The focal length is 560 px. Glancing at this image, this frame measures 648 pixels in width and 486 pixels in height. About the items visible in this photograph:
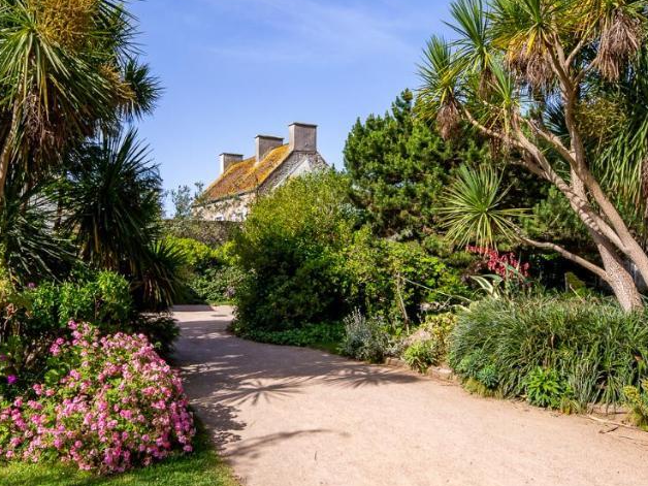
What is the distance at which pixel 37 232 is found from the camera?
22.8 ft

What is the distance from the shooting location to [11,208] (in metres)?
6.65

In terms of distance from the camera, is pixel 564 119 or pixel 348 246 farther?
pixel 348 246

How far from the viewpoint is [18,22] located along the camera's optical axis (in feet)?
18.7

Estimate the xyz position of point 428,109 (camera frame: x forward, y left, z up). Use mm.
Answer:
(9743, -1662, 2230)

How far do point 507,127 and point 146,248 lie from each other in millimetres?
5478

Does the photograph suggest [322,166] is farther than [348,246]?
Yes

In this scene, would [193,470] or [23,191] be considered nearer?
[193,470]

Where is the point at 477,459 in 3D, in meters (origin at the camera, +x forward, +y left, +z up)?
(5.29, -1.30, -1.91)

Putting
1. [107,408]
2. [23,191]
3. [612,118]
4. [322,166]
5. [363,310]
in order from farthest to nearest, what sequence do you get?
[322,166], [363,310], [612,118], [23,191], [107,408]

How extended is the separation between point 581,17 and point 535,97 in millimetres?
1186

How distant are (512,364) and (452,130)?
382 centimetres

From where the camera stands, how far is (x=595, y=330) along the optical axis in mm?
7066

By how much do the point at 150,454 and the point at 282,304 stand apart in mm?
7502

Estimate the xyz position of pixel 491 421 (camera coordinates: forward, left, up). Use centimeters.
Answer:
(643, -173, -190)

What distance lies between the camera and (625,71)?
26.5 feet

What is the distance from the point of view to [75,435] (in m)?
4.62

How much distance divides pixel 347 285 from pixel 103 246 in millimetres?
5830

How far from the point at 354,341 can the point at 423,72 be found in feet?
15.2

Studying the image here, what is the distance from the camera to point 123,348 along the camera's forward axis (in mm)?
5676

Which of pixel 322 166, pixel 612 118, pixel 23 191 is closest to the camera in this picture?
pixel 23 191

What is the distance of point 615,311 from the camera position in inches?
296

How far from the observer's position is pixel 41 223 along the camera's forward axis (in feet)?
23.1
